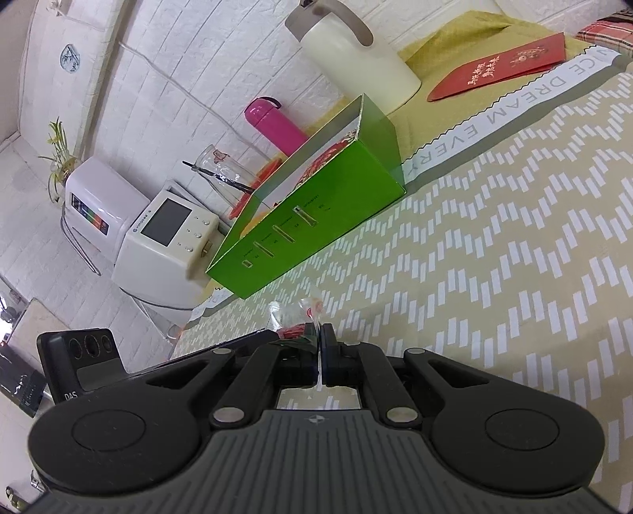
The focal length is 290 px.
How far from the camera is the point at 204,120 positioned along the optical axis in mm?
681

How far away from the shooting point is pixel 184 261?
75.8 cm

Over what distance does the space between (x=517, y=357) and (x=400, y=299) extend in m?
0.092

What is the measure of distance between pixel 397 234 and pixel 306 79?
0.506 m

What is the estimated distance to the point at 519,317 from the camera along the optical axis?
0.375 ft

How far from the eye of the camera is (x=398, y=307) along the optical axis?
0.184 meters

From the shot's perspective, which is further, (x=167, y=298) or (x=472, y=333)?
(x=167, y=298)

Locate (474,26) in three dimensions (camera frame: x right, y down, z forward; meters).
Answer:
(0.289, -0.430, 0.361)

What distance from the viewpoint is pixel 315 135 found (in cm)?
43.9

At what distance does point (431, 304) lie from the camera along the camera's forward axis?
6.48 inches

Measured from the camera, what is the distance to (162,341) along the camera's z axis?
1.093 metres

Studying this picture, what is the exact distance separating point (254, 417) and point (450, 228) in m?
0.178

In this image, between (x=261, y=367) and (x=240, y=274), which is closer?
(x=261, y=367)

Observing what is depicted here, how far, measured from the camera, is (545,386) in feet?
0.279

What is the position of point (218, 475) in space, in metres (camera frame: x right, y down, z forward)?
(-0.017, 0.036, 0.037)

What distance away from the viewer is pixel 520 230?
0.458ft

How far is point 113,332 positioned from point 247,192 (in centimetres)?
85.5

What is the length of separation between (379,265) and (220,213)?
0.790m

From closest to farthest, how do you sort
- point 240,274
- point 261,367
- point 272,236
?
1. point 261,367
2. point 272,236
3. point 240,274

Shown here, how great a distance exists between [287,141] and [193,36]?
1.217ft

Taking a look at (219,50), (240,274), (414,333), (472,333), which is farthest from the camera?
(219,50)

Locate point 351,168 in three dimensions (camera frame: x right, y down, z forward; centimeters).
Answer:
(2.9, -7.8, 24.9)

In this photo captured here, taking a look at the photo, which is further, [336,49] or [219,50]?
[219,50]
